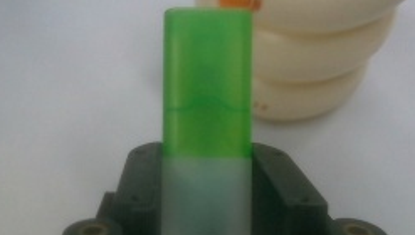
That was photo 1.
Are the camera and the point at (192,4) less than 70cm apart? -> yes
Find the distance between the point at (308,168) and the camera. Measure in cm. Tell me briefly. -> Approximately 20.5cm.
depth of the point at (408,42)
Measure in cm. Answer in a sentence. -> It's 26.4cm away.
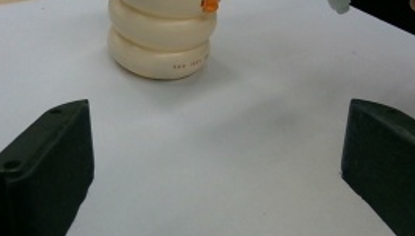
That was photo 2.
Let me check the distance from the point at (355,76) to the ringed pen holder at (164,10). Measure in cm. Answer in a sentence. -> It comes to 25.0cm.
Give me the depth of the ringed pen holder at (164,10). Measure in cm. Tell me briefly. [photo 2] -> About 26.7cm from the camera.
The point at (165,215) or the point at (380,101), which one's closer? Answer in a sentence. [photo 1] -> The point at (165,215) is closest.
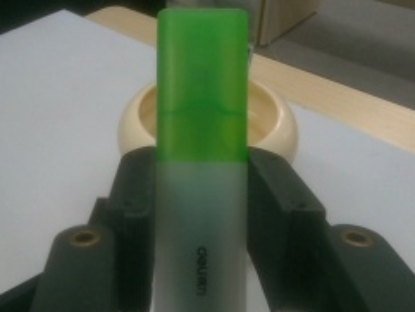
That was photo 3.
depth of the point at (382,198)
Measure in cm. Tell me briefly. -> 30.2cm, roughly.
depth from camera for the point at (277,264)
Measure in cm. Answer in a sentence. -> It's 7.4cm away.
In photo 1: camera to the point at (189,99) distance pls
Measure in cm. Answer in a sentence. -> The camera is 8.0cm from the point at (189,99).
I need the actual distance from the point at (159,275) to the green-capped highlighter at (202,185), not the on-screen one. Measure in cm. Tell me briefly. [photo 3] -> ~2.2cm
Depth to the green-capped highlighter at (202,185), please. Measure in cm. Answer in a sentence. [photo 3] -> It's 7.9cm away.
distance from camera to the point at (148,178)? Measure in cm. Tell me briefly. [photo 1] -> 7.6cm, roughly.
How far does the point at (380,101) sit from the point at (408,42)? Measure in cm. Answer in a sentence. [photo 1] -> I get 5.9cm.
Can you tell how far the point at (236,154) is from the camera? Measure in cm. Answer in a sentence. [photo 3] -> The point at (236,154) sits about 8.1cm away.
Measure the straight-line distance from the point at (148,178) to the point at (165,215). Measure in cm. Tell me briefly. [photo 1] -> Around 1.0cm.
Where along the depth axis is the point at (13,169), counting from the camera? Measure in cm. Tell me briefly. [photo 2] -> 6.2cm.
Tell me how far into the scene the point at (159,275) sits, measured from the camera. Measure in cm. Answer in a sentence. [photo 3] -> It's about 8.1cm away.
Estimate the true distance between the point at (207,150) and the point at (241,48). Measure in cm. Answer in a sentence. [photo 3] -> It's about 2.3cm.
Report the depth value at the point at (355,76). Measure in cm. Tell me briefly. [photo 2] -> About 40.2cm from the camera.
